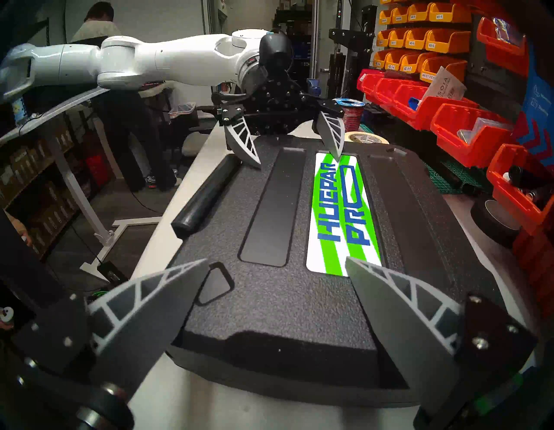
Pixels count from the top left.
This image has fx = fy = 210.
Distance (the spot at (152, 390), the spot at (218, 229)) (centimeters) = 15.5
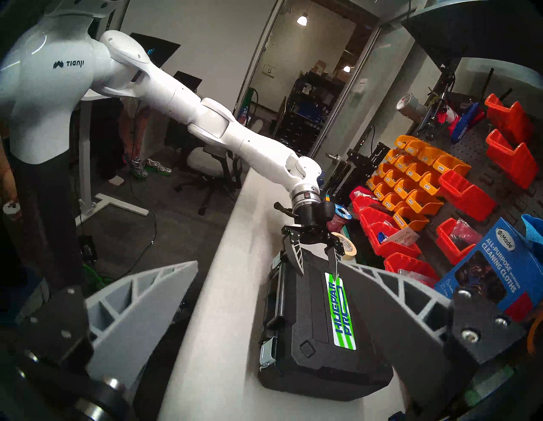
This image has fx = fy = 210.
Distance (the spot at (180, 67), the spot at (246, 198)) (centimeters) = 224.3
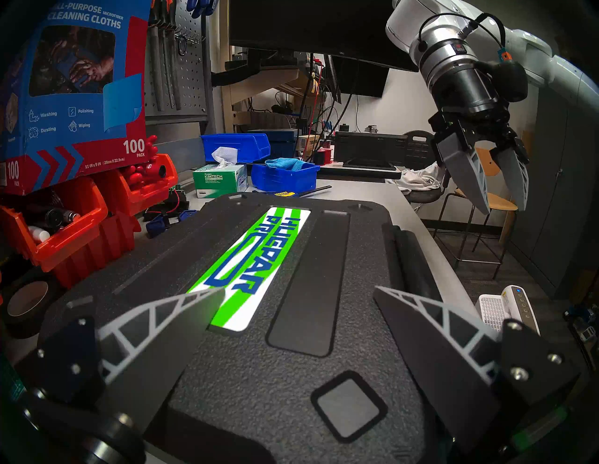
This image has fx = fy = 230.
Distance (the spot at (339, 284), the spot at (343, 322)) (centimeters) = 2.7
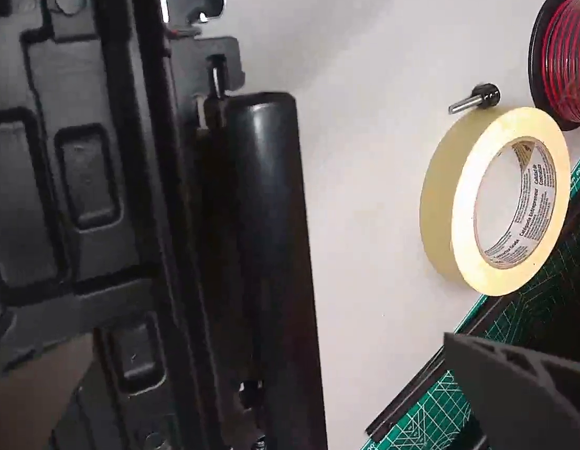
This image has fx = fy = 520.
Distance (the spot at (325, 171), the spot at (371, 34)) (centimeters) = 7.2
